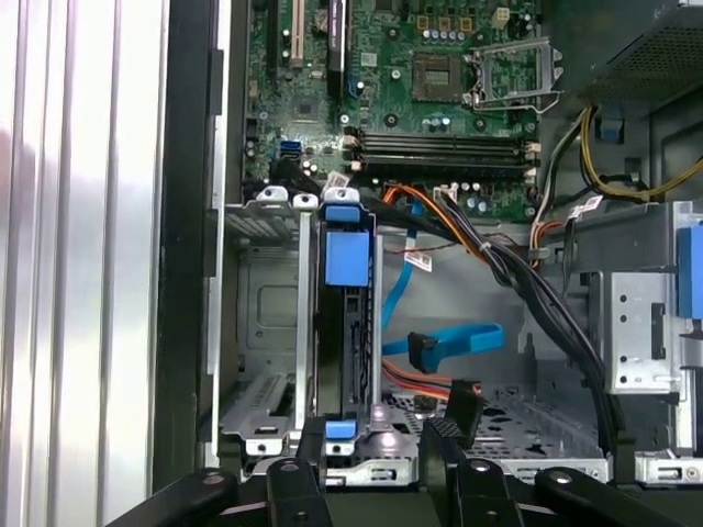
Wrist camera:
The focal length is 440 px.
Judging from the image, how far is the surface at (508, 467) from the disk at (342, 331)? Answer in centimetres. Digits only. 10.2
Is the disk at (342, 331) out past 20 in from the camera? Nope.
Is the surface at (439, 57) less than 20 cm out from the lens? Nope.
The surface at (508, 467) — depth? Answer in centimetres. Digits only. 20.5
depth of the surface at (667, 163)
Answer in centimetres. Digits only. 36.4
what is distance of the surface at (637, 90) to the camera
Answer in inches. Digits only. 12.9
